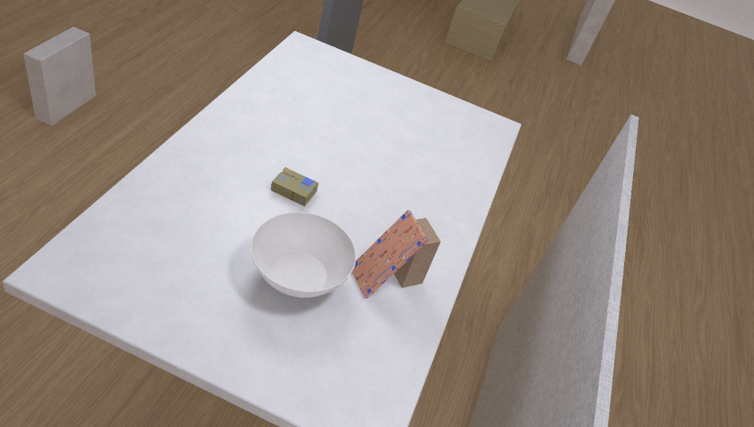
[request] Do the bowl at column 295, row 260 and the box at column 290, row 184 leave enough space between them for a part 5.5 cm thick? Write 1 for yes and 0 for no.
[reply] 1
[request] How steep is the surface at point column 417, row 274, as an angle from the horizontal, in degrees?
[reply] 90 deg
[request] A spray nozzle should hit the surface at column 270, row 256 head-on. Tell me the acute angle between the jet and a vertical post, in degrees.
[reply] 48 deg
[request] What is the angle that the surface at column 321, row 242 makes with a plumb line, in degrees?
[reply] 37 deg
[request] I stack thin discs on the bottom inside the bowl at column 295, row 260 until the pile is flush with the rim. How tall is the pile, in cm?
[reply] 6.5 cm
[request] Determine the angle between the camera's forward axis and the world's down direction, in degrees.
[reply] 47 deg
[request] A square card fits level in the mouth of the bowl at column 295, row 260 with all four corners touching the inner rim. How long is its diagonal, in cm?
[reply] 17.9 cm
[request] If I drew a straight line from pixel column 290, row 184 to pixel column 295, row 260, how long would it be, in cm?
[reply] 18.3 cm
